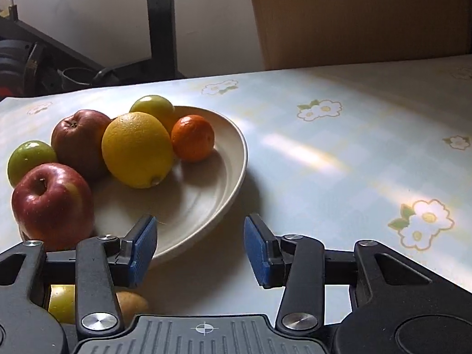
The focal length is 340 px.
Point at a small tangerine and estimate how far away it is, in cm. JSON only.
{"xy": [192, 138], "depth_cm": 27.5}
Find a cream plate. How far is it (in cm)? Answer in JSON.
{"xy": [216, 188], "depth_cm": 25.5}
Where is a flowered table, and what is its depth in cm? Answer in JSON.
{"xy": [376, 152], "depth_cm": 24.9}
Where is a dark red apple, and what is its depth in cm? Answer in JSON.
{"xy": [80, 143], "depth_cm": 27.7}
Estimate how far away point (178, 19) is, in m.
1.065
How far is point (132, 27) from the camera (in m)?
1.115
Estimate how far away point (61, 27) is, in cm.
116.2
